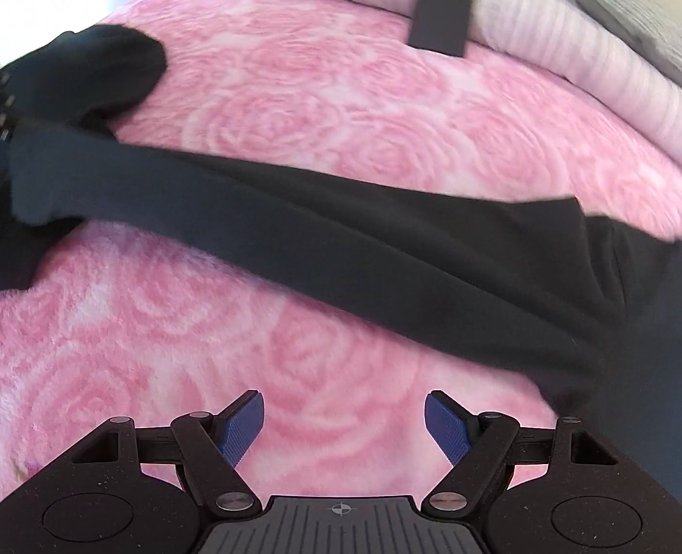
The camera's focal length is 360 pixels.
Query: Find the depth of the point at (x=558, y=300). Report lengths in mm. No need to be exact.
Result: 193 mm
Query: From where this photo was taken, how far away is the point at (x=420, y=203)? Report lengths in mm. No need to be exact.
Result: 226 mm
Query: Measure the point at (x=123, y=425) to the point at (x=343, y=364), straight line. Report lengths in mm. No need to be exact.
Result: 117 mm
Query: In this picture, how far from the camera is the point at (x=343, y=364)? Report lengths in mm. No need to be exact.
Result: 176 mm
Query: Compute the depth of the point at (x=373, y=450) in camera coordinates. Report lengths in mm. No need to be exact.
Result: 156 mm
Query: Using depth, how far is the point at (x=558, y=300) from the point at (x=249, y=233)? Report lengths in mm. No need to be exact.
Result: 186 mm
Query: Can you tell me which is farther away, the point at (x=210, y=73) or the point at (x=123, y=425)?
Result: The point at (x=210, y=73)
Query: Depth reading at the point at (x=249, y=233)? Report lengths in mm. No need to be exact.
Result: 192 mm
